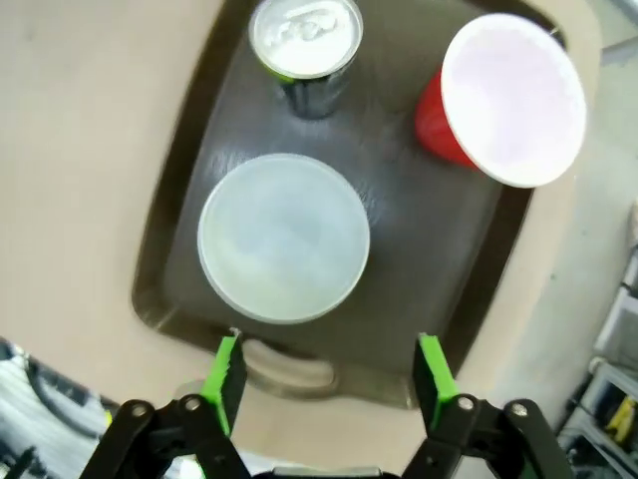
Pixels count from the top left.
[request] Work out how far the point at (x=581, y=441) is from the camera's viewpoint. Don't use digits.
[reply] one hundred twenty centimetres
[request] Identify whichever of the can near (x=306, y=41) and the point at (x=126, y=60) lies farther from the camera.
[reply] the point at (x=126, y=60)
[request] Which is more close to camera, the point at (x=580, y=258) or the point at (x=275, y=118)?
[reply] the point at (x=275, y=118)
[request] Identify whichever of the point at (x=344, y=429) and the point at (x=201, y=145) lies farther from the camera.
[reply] the point at (x=344, y=429)
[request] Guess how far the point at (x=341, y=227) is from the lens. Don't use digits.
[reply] twenty-four centimetres
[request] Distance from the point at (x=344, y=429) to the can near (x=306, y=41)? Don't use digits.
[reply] thirty-three centimetres
